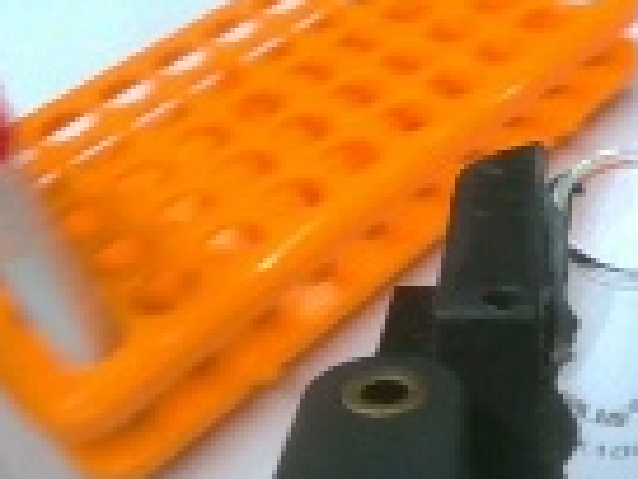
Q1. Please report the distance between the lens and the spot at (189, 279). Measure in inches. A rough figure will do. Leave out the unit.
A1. 11

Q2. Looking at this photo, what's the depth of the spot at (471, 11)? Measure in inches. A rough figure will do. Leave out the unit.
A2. 14

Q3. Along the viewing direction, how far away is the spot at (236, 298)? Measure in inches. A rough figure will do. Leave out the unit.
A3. 11

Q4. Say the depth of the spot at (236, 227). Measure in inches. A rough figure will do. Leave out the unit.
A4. 12

